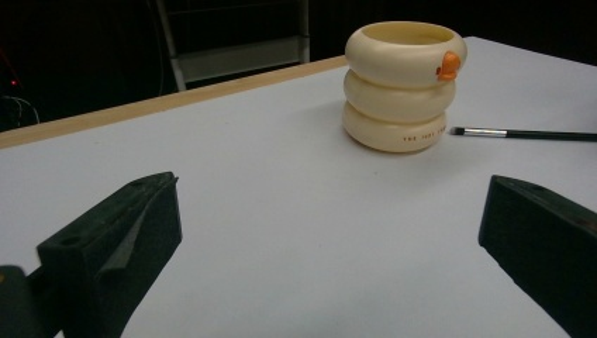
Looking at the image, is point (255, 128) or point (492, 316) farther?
point (255, 128)

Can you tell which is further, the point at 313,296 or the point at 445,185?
the point at 445,185

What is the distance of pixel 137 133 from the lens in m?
0.340

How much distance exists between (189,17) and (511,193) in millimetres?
1754

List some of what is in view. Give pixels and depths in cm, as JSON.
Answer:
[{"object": "cup", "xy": [403, 85], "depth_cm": 24.9}, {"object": "brush", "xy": [521, 133], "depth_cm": 30.9}]

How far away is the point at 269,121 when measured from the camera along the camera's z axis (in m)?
0.353

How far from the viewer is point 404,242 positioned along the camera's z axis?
211 millimetres

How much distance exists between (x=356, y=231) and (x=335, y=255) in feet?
0.088

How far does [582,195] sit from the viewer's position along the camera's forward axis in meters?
0.244

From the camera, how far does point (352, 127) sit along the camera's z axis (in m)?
0.298

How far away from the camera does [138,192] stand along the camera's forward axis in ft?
0.244

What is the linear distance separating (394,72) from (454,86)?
0.211ft

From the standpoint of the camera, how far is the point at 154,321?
171 mm

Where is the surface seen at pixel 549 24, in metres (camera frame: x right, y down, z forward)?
(0.827, -0.478, 1.001)

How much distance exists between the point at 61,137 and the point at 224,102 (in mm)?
185

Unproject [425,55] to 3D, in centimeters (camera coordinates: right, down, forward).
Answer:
(9.8, -8.8, 23.4)

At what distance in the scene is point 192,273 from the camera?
0.195m
